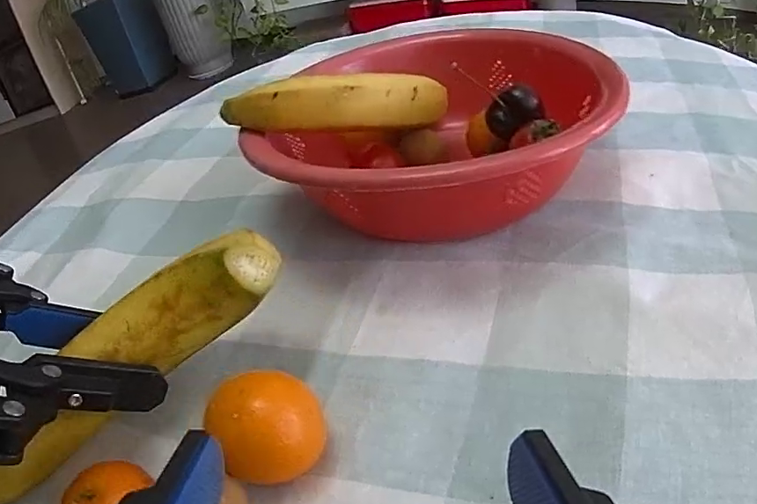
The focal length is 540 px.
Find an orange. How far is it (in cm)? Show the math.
Location: (264, 419)
Opposite edges: (241, 373), (293, 478)
Size in the image = √((293 − 241)² + (478 − 373)²) = 117 px
True size ≈ 3.7 cm
Depth = focal length × true size / size in the image = 540 × 3.7 / 117 = 17.1 cm
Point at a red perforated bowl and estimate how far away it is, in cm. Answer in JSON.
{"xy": [426, 212], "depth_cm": 21.1}
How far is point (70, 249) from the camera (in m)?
0.33
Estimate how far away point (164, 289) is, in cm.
18.4
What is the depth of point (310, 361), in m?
0.21
